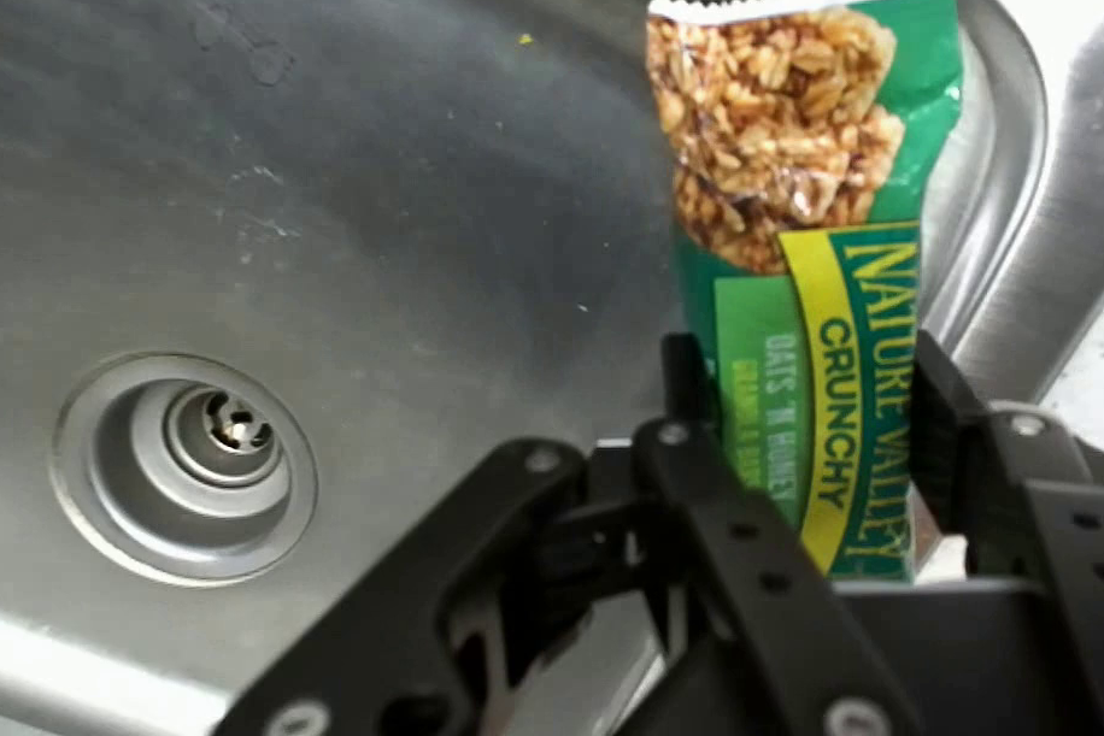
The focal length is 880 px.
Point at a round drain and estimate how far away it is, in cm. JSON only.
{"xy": [182, 463], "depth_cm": 41.1}
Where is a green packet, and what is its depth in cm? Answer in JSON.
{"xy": [809, 75], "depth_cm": 13.4}
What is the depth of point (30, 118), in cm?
33.1
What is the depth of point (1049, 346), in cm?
21.9
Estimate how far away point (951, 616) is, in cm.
9.0
